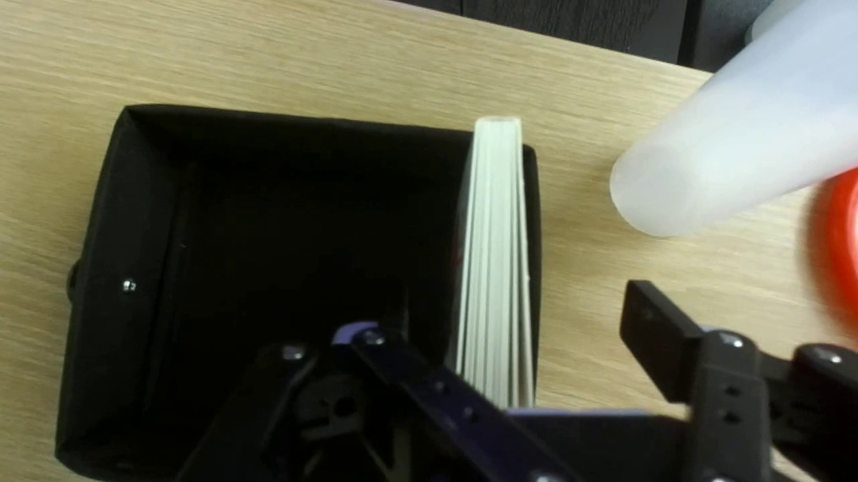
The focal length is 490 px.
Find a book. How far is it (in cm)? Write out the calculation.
Location: (495, 268)
Endpoints: (462, 264), (528, 261)
Apparent size = √((528 - 462)² + (264 - 261)²) = 66 px
True size ≈ 1.9 cm
Depth = focal length · true size / apparent size = 490 · 1.9 / 66 = 14.1 cm
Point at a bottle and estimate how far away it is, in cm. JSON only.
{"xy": [744, 127], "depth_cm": 16.1}
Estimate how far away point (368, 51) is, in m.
0.27
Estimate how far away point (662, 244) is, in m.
0.26
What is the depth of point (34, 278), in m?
0.25
